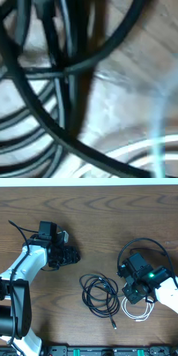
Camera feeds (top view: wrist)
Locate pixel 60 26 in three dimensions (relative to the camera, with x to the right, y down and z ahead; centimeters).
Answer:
(-1.0, -2.4, 15.3)

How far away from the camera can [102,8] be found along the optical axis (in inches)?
5.83

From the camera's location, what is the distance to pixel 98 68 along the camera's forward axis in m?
0.15

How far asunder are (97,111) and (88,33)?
0.03 m

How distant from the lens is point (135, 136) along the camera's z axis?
15.6 cm

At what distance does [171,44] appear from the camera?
0.469 ft

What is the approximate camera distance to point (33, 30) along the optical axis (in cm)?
15.9

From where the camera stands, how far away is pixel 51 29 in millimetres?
144

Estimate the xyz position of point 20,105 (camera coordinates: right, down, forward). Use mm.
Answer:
(-27, 7, 168)

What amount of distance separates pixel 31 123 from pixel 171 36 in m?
0.07

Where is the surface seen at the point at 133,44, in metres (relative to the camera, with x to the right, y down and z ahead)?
(0.018, -0.017, 0.148)

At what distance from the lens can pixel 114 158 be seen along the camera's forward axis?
0.15 metres

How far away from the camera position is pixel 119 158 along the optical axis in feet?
0.53

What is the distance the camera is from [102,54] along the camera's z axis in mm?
144
